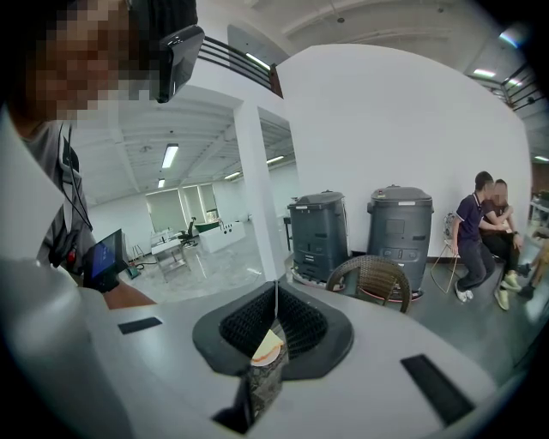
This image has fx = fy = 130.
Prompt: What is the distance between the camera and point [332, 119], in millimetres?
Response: Roughly 1393 millimetres.

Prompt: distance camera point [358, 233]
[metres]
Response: Roughly 1.684 metres.

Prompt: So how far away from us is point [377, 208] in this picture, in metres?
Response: Roughly 0.939 metres.

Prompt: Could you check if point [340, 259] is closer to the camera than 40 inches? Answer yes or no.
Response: No.

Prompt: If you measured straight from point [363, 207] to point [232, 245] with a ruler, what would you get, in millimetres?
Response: Roughly 3404 millimetres.

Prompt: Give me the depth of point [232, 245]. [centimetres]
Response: Roughly 371.6 centimetres.

